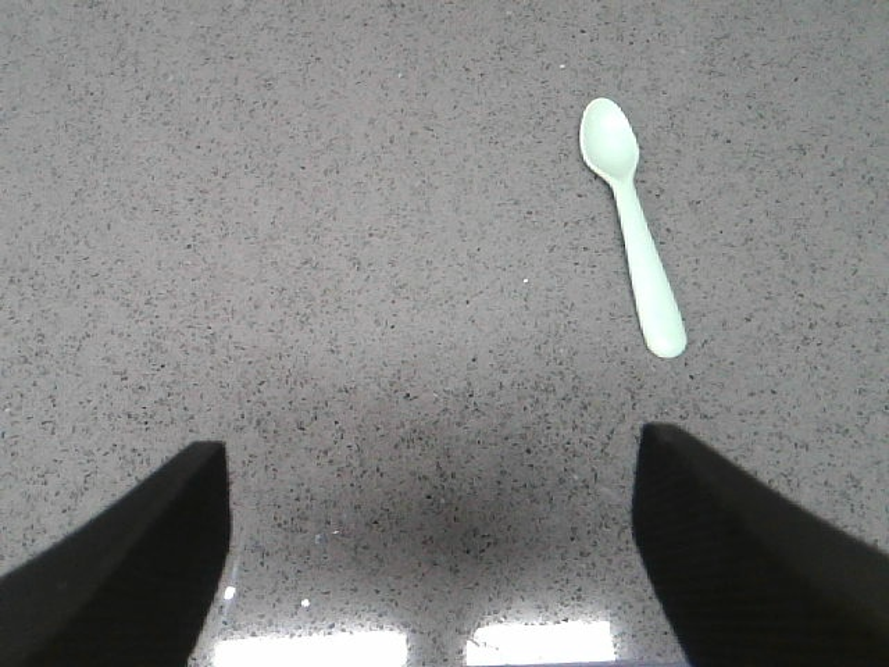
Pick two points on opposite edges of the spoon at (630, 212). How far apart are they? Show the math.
Physical span ≈ 15.8 cm
Edge pixels: (593, 100), (678, 354)
Span in the image = √((678 − 593)² + (354 − 100)²) = 268 px
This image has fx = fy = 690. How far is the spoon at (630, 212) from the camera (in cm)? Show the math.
Depth = focal length × physical span ÷ span in the image = 690 × 15.8 ÷ 268 = 40.7 cm
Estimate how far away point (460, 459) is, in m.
0.35
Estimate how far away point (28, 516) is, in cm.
34.1
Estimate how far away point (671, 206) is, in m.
0.40
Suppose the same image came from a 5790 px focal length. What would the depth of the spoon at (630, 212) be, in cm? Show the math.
Depth = focal length × physical span ÷ span in the image = 5790 × 15.8 ÷ 268 = 341.4 cm
